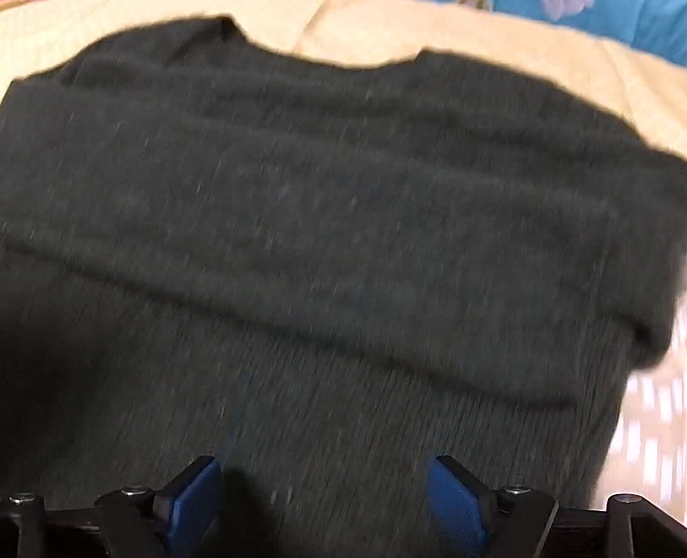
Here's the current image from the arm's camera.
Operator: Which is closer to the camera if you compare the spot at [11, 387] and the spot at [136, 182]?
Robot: spot at [11, 387]
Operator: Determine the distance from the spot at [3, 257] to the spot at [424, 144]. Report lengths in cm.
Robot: 22.2
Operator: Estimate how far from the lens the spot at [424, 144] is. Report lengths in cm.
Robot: 24.0
